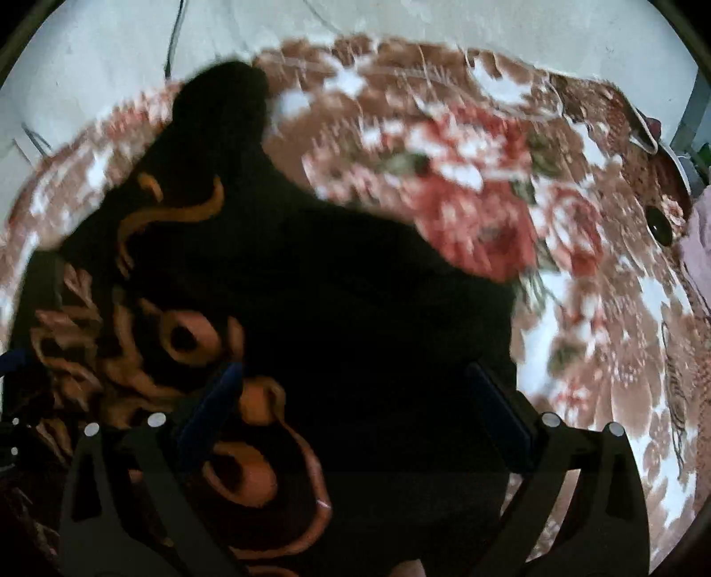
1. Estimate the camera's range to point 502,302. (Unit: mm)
156 millimeters
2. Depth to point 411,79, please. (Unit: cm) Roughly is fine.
31 centimeters
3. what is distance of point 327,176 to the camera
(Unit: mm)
251 millimeters
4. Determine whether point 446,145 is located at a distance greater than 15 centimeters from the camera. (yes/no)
yes
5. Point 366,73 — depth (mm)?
316 millimeters
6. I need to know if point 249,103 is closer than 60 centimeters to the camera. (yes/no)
yes
